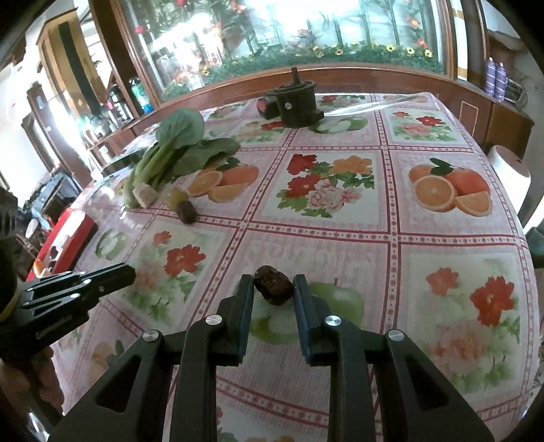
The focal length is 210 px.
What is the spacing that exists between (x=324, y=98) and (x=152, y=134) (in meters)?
0.463

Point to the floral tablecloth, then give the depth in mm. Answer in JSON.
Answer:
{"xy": [340, 238], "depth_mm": 145}

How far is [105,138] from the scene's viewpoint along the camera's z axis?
47.13 inches

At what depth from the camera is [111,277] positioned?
0.425ft

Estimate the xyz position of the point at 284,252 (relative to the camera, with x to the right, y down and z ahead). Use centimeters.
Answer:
(1.0, 1.9, 15.2)

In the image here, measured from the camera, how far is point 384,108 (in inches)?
9.89

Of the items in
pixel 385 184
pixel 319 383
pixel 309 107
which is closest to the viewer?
pixel 319 383

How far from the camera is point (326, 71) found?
2.516 feet

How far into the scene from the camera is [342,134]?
0.773ft

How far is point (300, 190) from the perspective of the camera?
0.189 metres

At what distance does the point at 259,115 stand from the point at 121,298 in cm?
35.7

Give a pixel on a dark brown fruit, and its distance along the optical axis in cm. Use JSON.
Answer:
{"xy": [273, 285], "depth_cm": 11.8}

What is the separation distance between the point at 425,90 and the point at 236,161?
3.522 ft

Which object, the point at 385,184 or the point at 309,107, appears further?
the point at 309,107

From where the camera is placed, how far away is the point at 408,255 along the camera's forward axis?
117mm

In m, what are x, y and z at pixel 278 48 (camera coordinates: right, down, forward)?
(0.044, -0.916, 0.786)

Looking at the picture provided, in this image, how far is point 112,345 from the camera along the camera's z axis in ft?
0.408

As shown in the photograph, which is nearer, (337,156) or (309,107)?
(337,156)

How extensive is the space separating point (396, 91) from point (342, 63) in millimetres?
297
